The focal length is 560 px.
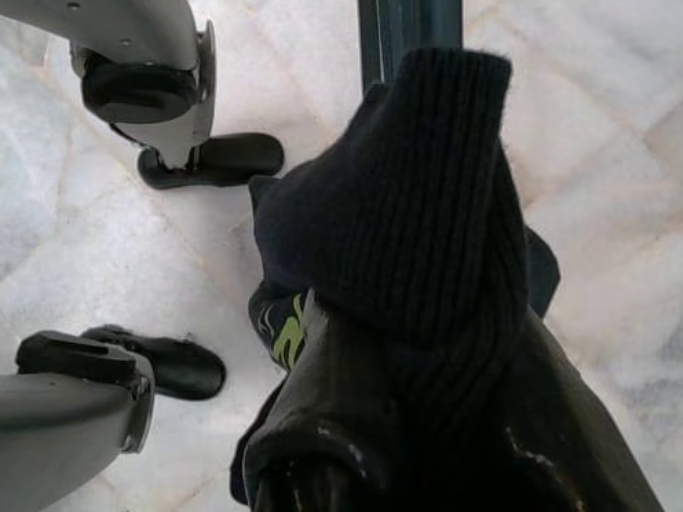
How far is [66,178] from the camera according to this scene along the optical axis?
0.716 metres

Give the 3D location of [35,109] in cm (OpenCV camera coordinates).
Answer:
(-40.3, -19.3, 72.2)

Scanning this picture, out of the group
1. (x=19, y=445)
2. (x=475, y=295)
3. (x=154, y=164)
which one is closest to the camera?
(x=475, y=295)

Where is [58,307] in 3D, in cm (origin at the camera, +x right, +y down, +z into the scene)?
(-35.7, 6.5, 70.1)

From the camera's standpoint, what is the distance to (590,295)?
74.6cm

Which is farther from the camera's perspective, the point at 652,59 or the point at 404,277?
the point at 652,59

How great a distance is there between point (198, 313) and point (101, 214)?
0.593 ft

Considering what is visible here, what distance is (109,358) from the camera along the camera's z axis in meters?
0.379

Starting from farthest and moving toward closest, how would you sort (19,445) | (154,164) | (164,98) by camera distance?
(154,164), (164,98), (19,445)

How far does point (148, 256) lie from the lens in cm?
71.0

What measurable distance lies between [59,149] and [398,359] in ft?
2.529

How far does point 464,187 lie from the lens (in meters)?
0.059

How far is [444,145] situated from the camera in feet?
0.193

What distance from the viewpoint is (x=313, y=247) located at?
0.071 metres

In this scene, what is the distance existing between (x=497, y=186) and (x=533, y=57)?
80.2 centimetres

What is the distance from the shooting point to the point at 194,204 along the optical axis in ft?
2.360

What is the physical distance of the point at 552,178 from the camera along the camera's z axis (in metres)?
0.756

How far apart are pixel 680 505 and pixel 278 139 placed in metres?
0.716

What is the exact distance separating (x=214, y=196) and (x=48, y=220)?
0.697 feet

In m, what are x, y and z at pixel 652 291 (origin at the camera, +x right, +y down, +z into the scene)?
(0.424, 0.048, 0.749)

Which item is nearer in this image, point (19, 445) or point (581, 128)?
point (19, 445)

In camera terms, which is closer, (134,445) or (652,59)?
(134,445)
